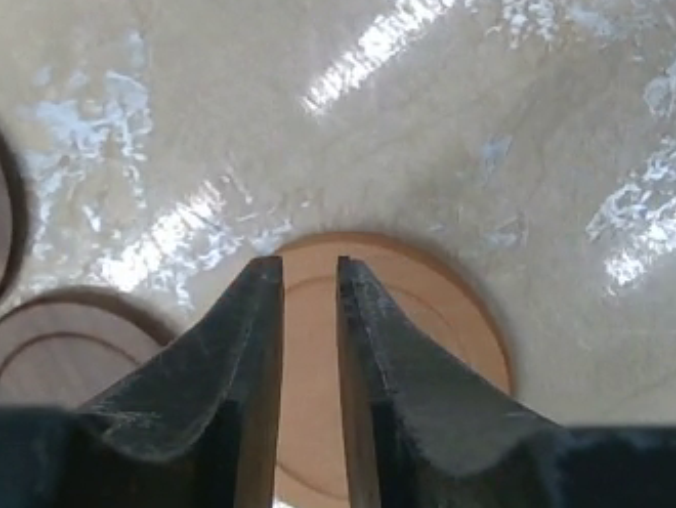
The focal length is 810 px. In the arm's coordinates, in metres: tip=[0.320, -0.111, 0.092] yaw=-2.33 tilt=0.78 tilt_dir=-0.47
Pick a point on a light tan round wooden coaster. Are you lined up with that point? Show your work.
Light tan round wooden coaster: at (433, 298)
Spot straight below the gripper: (390, 204)
Offset right in the image ≈ 0.013 m
Offset up in the image ≈ -0.025 m
Image right, in the arm's axes = (cos(yaw), sin(yaw)) = (cos(-2.33), sin(-2.33)) = (-0.688, -0.725)
Image up, in the arm's axes = (-sin(yaw), cos(yaw)) = (0.725, -0.688)
Move = offset right * image right + offset up * image up = 0.013 * (-0.688, -0.725) + (-0.025) * (0.725, -0.688) = (-0.027, 0.008) m
New position = tip + move = (0.320, -0.111) + (-0.027, 0.008) = (0.293, -0.103) m
Distance to move = sqrt((-0.027)^2 + 0.008^2) = 0.028 m
Lined up (within 0.02 m)? 0.028 >= 0.02, so no
